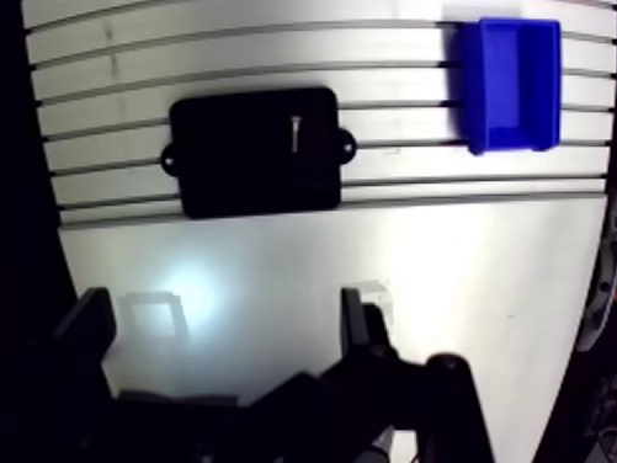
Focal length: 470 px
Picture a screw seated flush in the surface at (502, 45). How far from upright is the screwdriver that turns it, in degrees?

1

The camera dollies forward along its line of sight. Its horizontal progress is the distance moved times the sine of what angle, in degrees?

22

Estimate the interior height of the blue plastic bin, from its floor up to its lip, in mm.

73

